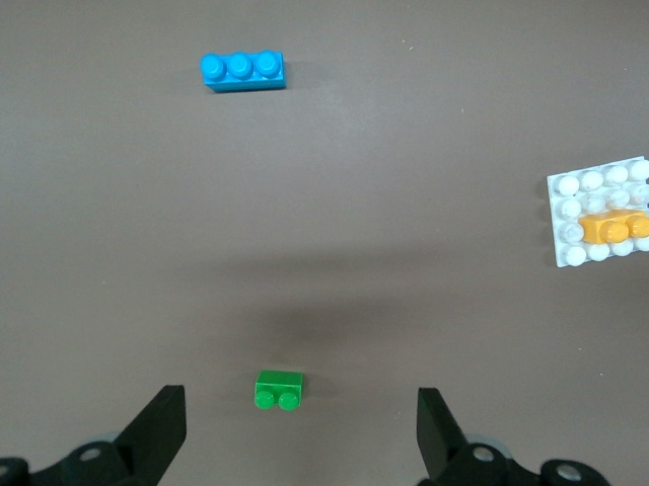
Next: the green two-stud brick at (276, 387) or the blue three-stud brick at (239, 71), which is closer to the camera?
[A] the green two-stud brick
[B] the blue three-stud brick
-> [B] the blue three-stud brick
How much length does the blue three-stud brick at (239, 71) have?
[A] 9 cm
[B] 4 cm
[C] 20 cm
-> [A] 9 cm
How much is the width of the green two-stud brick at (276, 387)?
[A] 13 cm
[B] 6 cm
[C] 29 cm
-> [B] 6 cm
